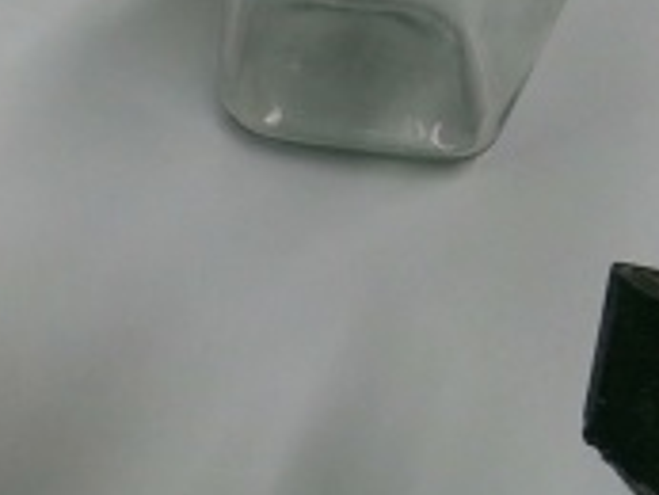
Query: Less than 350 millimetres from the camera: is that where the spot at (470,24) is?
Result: Yep.
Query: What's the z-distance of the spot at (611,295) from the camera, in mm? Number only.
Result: 99
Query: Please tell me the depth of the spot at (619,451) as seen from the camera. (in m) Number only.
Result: 0.098
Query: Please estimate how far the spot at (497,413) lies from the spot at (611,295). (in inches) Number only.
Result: 3.4
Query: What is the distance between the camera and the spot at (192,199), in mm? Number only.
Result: 200
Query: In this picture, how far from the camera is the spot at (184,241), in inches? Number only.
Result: 7.5
